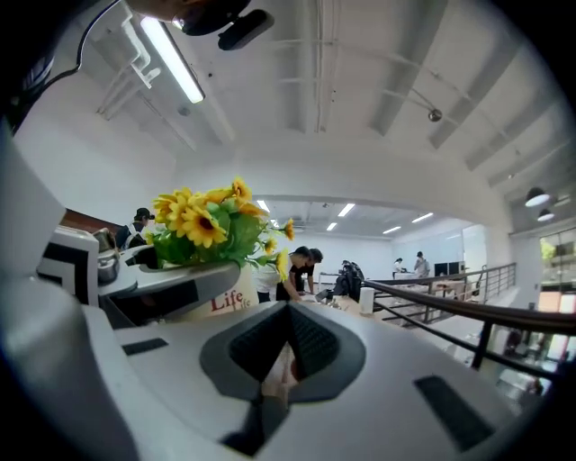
Find the distance between the point at [345, 349] and the camera. No need to be exact. Answer in a sentence. It's 5 centimetres away.
Which is the more distant of the point at [248, 120] and the point at [334, 154]? Tell me briefly. the point at [334, 154]
What's the depth of the point at [252, 181] in this frame? No need to be exact. Tell me briefly. 228 centimetres or so.
Judge whether the point at [307, 148] lies more than 430 centimetres away from the camera. no
Let me know the depth of the point at [178, 166]. No need to be exact. Tell me briefly. Looks like 207 centimetres.
